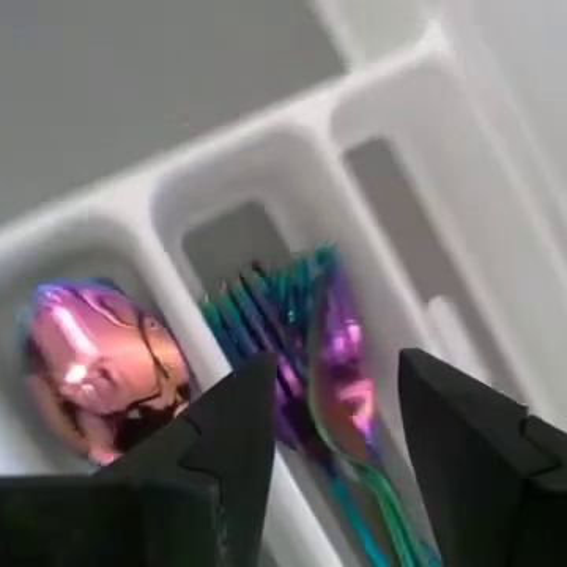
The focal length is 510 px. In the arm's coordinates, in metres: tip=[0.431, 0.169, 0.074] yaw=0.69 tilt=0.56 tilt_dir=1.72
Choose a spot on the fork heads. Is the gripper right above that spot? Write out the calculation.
Fork heads: pixel (311, 350)
Spot straight below the gripper: (257, 368)
Gap right in the image ≈ 0.011 m
Gap up in the image ≈ 0.006 m
Image right, in the arm's axes = (cos(yaw), sin(yaw)) = (cos(0.69), sin(0.69)) = (0.771, 0.637)
Image up, in the arm's axes = (-sin(yaw), cos(yaw)) = (-0.637, 0.771)
Move = gap right · image right + gap up · image up = 0.011 · (0.771, 0.637) + 0.006 · (-0.637, 0.771) = (0.005, 0.012) m
New position = tip + move = (0.431, 0.169) + (0.005, 0.012) = (0.436, 0.181) m
Length of the move = √(0.005² + 0.012²) = 0.013 m
Lined up (within 0.02 m)? 0.013 < 0.02, so yes
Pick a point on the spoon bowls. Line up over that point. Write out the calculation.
Spoon bowls: pixel (93, 355)
Spot straight below the gripper: (257, 368)
Gap right in the image ≈ -0.053 m
Gap up in the image ≈ 0.005 m
Image right, in the arm's axes = (cos(yaw), sin(yaw)) = (cos(0.69), sin(0.69)) = (0.771, 0.637)
Image up, in the arm's axes = (-sin(yaw), cos(yaw)) = (-0.637, 0.771)
Move = gap right · image right + gap up · image up = -0.053 · (0.771, 0.637) + 0.005 · (-0.637, 0.771) = (-0.044, -0.030) m
New position = tip + move = (0.431, 0.169) + (-0.044, -0.030) = (0.387, 0.139) m
Length of the move = √((-0.044)² + (-0.030)²) = 0.053 m
Lined up before moving (within 0.02 m)? 0.053 ≥ 0.02, so no
